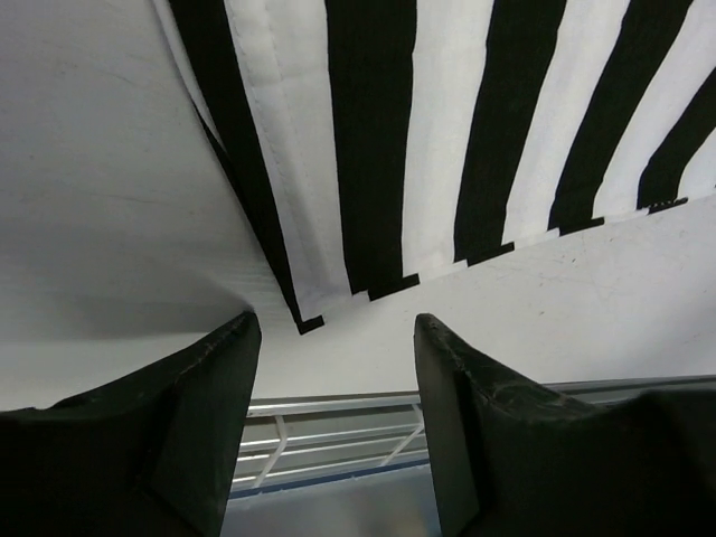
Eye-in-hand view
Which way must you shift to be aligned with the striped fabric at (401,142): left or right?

right

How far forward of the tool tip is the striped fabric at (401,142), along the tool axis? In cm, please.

1.9

